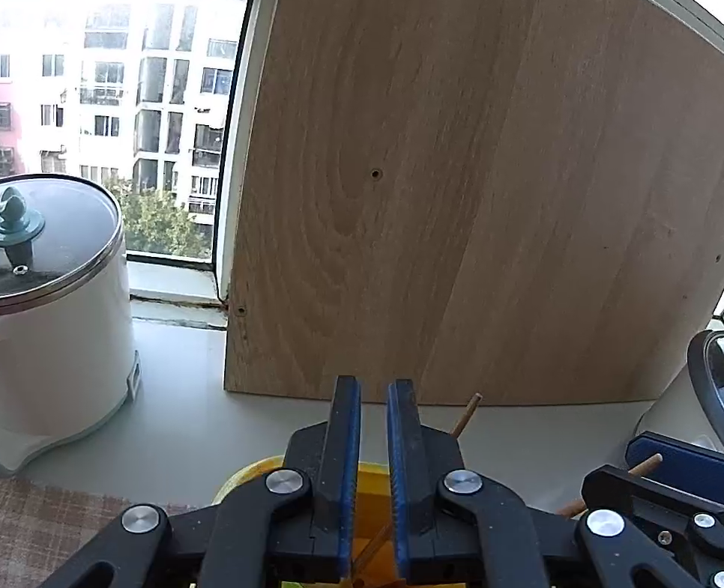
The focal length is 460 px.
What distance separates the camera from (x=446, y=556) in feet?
0.22

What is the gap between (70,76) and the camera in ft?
1.07

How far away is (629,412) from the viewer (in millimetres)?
484

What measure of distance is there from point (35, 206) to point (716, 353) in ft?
2.01

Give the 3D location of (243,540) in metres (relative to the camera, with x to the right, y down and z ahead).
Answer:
(-0.019, 0.039, 0.064)

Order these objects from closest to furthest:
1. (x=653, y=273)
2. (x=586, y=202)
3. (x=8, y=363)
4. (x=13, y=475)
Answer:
(x=8, y=363)
(x=13, y=475)
(x=586, y=202)
(x=653, y=273)

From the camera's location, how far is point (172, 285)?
447 mm

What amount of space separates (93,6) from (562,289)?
0.49 meters

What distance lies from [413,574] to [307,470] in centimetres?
2.9

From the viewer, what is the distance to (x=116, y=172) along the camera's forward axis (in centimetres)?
39.8

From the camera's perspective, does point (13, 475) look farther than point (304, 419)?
No

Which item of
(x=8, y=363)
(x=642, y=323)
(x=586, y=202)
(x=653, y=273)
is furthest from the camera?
(x=642, y=323)

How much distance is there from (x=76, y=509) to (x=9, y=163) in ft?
1.14

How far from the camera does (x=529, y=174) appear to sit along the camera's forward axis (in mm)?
329

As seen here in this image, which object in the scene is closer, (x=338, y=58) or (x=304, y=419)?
(x=338, y=58)

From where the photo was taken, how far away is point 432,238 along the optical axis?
1.125 feet

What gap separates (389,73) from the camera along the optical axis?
27.9 centimetres

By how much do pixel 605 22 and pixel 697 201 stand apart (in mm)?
213

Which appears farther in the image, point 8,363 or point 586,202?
point 586,202

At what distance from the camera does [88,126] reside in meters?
0.36

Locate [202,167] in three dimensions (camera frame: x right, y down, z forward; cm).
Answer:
(-15.3, -12.0, 41.1)

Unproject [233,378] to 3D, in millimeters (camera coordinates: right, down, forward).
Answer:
(-109, 72, 378)

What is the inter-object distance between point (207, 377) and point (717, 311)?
886 mm
